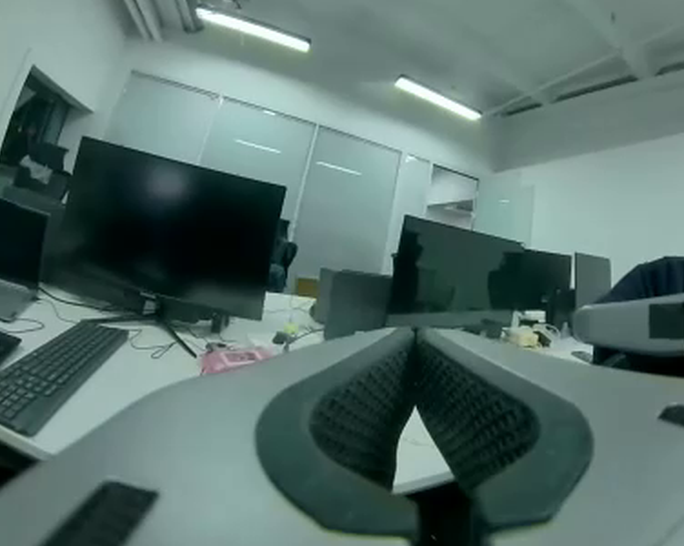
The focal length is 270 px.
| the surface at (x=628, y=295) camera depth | 0.32 m |
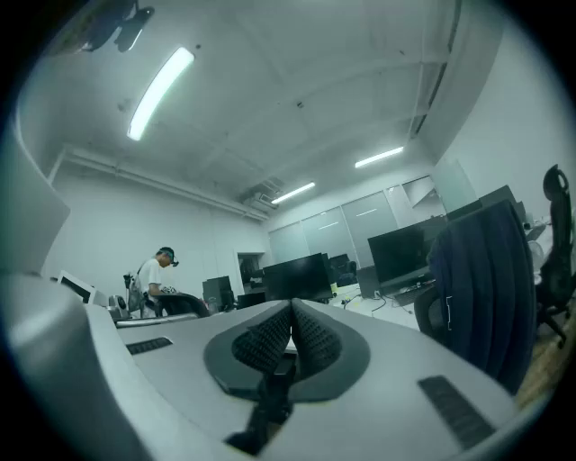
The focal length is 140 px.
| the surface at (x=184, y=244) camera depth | 2.42 m |
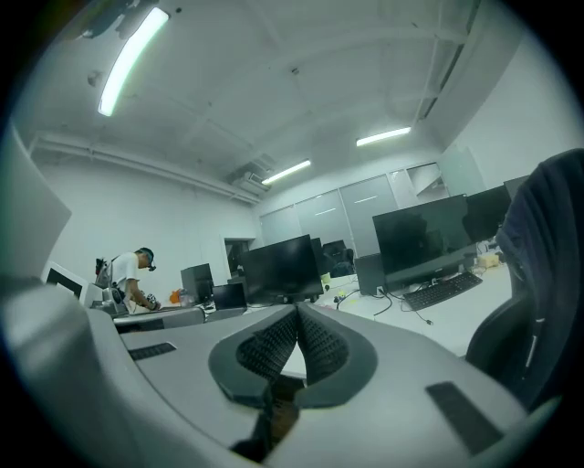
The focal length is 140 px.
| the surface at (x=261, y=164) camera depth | 3.56 m |
